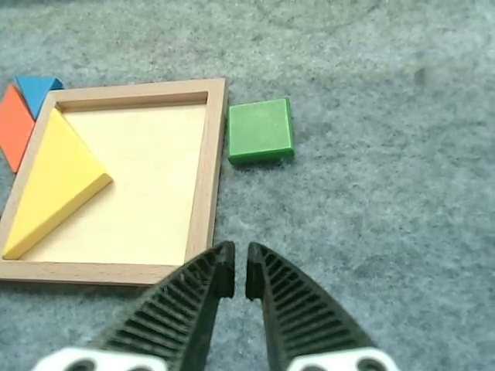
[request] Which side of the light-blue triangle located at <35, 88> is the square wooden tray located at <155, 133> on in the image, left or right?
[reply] right
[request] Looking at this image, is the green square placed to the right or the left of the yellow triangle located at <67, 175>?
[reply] right
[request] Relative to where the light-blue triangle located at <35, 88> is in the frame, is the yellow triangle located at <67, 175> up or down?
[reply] down
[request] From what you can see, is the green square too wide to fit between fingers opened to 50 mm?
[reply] nope
